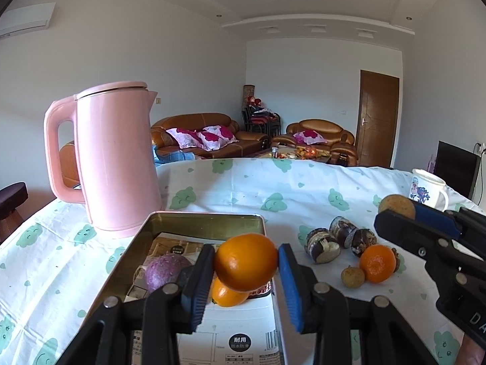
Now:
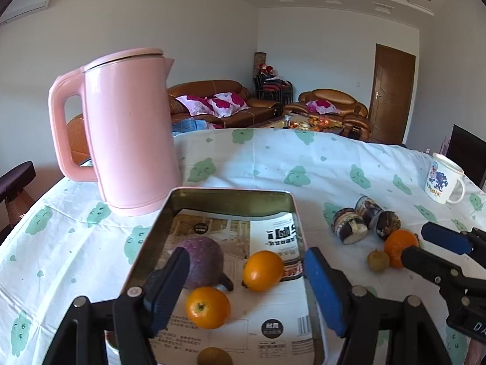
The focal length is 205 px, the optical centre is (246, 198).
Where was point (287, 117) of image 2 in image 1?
[274, 149]
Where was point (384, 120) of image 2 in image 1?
[371, 146]
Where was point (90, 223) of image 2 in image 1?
[76, 243]
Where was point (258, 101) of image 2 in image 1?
[247, 134]
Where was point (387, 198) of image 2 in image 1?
[365, 218]
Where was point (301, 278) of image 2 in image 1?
[270, 295]
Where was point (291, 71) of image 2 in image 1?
[280, 104]
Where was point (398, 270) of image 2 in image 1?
[374, 284]
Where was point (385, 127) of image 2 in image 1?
[372, 153]
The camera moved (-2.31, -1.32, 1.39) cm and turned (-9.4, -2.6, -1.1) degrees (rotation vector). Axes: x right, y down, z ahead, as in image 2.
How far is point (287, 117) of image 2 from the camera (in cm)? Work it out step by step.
Same point in image 1: (274, 149)
Lens distortion: too large to triangulate
Depth ≈ 184.7 cm
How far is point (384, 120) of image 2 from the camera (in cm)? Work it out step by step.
Same point in image 1: (371, 146)
Lens distortion: too large to triangulate
Depth ≈ 328.6 cm
